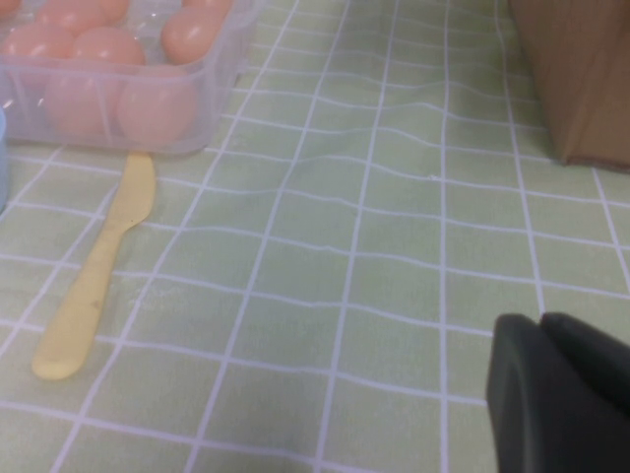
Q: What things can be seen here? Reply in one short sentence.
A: There are brownish-pink eggs in a clear plastic container, a wooden knife, a brown box-like object, part of a light blue object, a checked cloth and a dark gripper.
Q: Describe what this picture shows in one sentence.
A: A wooden knife lies on a green checked cloth near a clear plastic container of eggs, with a brown object at the upper right and a dark gripper at the lower right.
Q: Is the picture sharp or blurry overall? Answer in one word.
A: Blurry
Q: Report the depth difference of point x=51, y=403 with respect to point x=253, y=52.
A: -9.3 in
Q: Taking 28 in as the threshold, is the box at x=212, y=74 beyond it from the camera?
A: no
